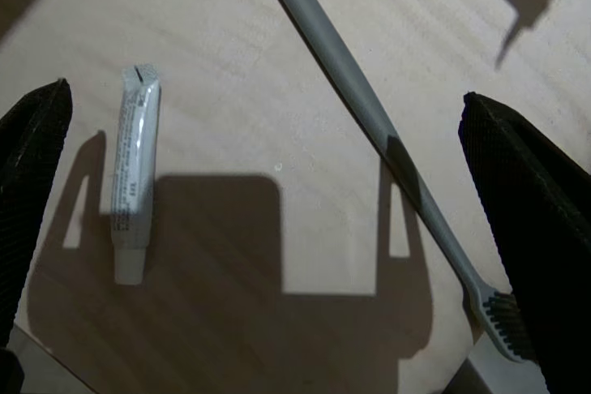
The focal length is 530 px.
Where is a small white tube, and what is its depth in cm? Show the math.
Location: (139, 110)
Opposite edges: (127, 285), (140, 64)
Span in the image = sqrt((140 - 127)^2 + (285 - 64)^2) = 221 px
Real span: about 7.6 cm
Depth = focal length * real span / span in the image = 530 * 7.6 / 221 = 18.2 cm
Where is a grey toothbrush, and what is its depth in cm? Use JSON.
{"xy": [495, 309], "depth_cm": 17.3}
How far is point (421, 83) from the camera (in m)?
0.189
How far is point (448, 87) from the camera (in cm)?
18.9
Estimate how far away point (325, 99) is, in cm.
19.2
